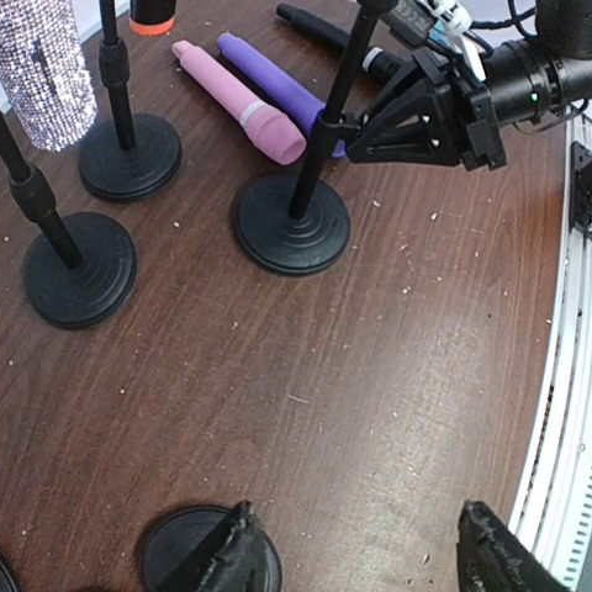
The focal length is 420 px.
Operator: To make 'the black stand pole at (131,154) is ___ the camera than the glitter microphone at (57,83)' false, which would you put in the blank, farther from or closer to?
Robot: closer to
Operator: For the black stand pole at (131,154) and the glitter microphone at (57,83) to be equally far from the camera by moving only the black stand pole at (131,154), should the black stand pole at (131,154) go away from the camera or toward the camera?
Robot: toward the camera
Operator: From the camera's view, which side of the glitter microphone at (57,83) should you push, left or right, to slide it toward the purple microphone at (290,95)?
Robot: left
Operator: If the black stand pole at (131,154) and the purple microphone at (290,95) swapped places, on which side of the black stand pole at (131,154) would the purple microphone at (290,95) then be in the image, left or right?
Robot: left
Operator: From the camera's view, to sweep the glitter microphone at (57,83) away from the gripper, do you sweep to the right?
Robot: no
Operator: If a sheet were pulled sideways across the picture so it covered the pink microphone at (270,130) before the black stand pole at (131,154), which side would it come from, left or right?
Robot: right
